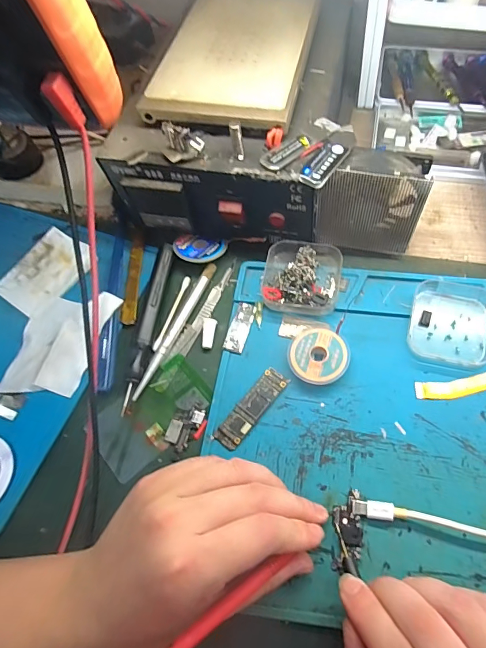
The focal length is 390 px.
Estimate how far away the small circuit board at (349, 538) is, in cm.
24.4
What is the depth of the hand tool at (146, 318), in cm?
30.8
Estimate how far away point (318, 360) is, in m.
0.287
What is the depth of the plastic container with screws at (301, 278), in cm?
31.9
